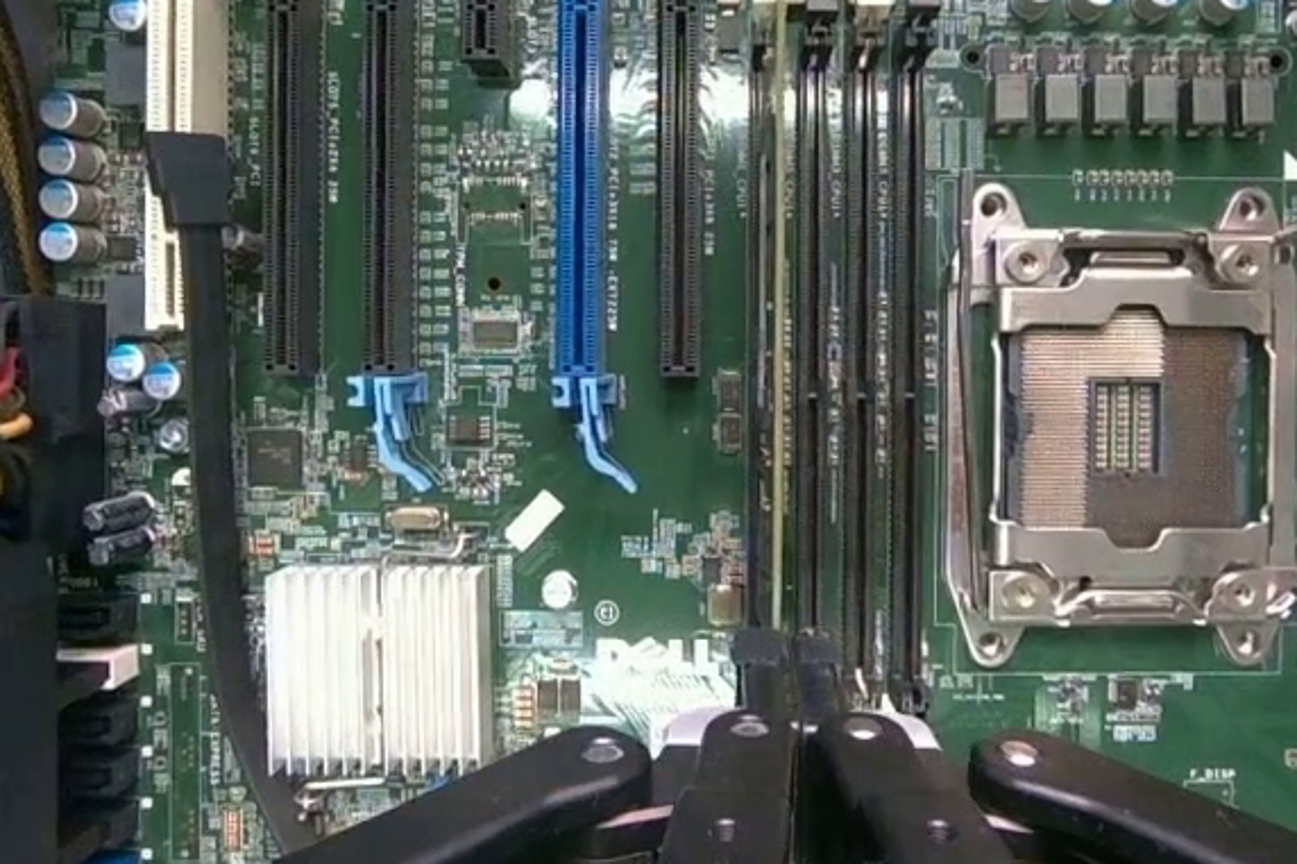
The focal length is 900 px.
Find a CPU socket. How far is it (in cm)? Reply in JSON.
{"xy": [1121, 373], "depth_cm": 19.0}
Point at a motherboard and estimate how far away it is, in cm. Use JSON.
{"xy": [753, 218], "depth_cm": 19.1}
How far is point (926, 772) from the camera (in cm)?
9.6
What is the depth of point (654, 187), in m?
0.192
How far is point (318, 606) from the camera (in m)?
0.180
